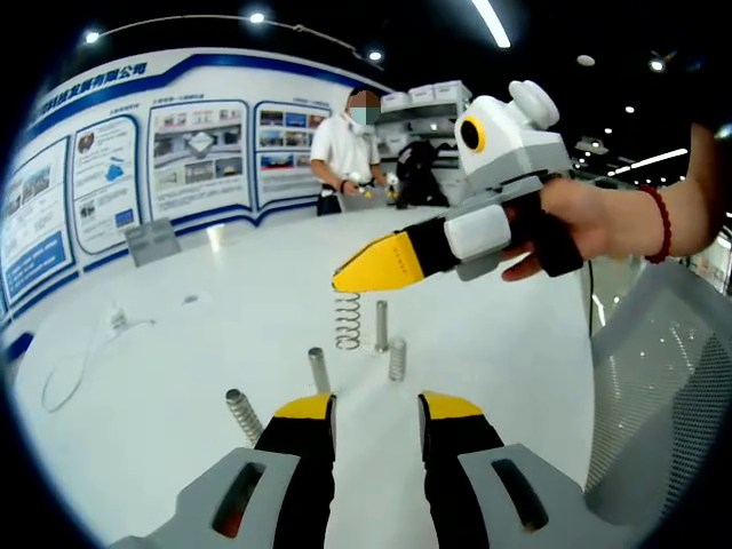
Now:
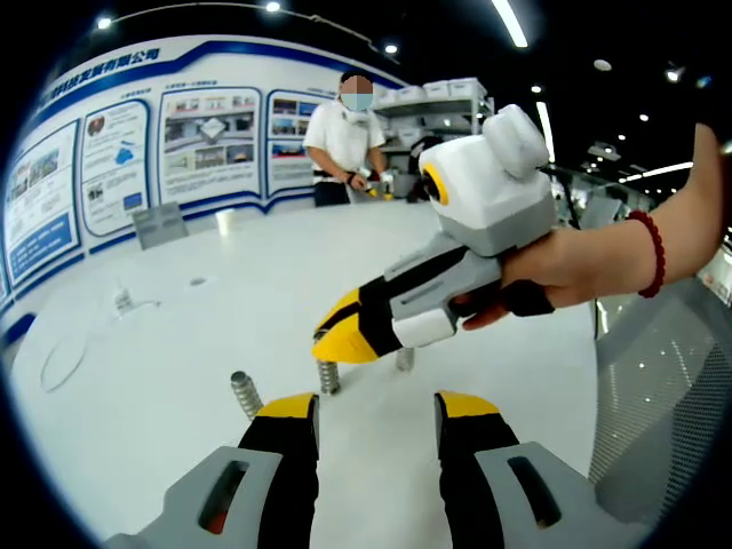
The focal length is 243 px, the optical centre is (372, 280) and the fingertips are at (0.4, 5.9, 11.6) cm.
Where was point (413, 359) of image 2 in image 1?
[405, 368]
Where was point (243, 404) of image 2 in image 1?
[239, 420]
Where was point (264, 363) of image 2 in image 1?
[259, 379]
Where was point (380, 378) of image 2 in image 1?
[373, 386]
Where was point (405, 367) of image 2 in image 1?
[397, 377]
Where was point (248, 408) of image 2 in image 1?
[245, 424]
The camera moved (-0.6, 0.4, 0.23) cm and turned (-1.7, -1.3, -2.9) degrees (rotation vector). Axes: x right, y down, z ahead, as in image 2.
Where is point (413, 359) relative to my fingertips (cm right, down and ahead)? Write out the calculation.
Same point in image 1: (405, 368)
Lens distortion: small
With the camera's turn undone = (405, 368) rotated by (1.7, 1.3, 2.9) degrees = (406, 362)
Shift in x = 406 − 413 = -7 px, too small to triangulate
Depth ≈ 22.9 cm
Right of the camera ≈ 4.0 cm
Down from the camera ≈ 7.8 cm
Offset = (right, down, depth) − fingertips = (4.0, 7.8, 22.9) − (0.4, 5.9, 11.6) = (3.6, 1.9, 11.3) cm
Is that point where the fingertips would close? no
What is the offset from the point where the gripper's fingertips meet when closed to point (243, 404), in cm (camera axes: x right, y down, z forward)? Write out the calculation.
Same point in image 1: (239, 420)
Lens distortion: too large to triangulate
Depth ≈ 13.0 cm
Right of the camera ≈ -8.6 cm
Down from the camera ≈ 8.2 cm
Offset = (right, down, depth) − fingertips = (-8.6, 8.2, 13.0) − (0.4, 5.9, 11.6) = (-9.0, 2.3, 1.4) cm
Is that point where the fingertips would close? no
